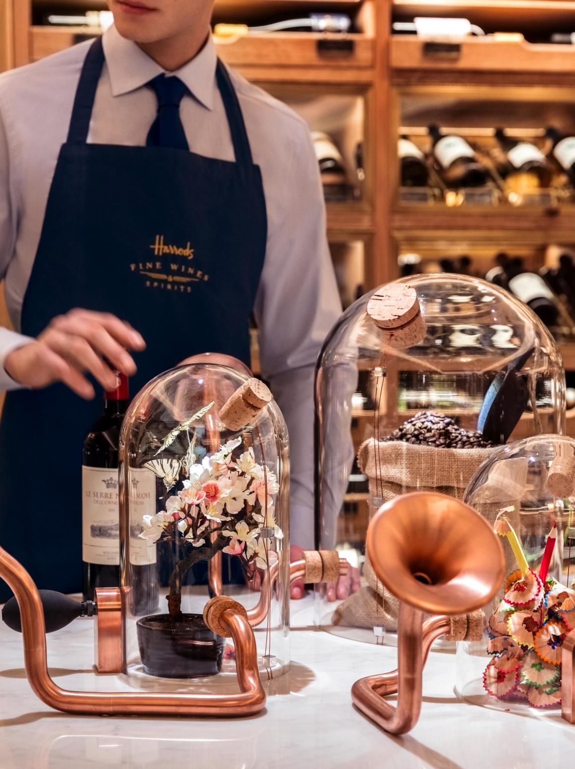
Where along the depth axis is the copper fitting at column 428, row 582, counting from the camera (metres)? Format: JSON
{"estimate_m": 1.251}
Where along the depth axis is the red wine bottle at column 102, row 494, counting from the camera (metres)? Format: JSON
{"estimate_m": 1.695}
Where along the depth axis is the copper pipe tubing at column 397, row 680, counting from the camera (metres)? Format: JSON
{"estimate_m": 1.356}
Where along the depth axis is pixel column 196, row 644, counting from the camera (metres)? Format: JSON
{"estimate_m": 1.463}
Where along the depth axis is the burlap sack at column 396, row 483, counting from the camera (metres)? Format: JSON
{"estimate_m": 1.632}
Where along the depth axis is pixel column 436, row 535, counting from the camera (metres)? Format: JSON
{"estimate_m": 1.263}
